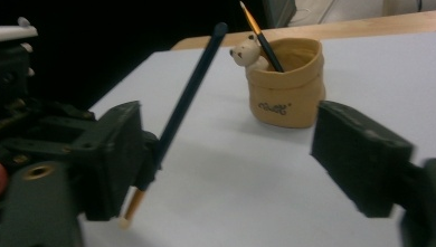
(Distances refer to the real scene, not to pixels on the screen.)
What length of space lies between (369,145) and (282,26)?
204.4cm

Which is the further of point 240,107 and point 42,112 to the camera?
point 240,107

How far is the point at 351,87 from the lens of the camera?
0.29 m

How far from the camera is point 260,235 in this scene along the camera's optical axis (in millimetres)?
203

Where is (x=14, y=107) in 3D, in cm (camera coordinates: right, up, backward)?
(-14.0, 1.1, -16.3)

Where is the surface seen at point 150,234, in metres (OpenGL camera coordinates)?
(-0.067, -0.110, -0.238)

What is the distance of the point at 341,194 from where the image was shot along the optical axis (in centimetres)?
20.4

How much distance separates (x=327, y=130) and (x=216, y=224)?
0.17m

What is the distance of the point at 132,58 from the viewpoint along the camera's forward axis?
1.32 meters

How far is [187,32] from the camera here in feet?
4.81

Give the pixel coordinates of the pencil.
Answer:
(186, 99)

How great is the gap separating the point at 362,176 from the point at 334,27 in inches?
17.46

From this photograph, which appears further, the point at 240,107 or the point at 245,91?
the point at 245,91

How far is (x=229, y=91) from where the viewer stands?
0.37m

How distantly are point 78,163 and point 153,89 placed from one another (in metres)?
0.41

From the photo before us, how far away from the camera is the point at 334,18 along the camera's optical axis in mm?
1884

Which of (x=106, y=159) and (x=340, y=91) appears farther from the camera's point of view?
(x=340, y=91)

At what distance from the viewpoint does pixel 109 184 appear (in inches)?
2.85
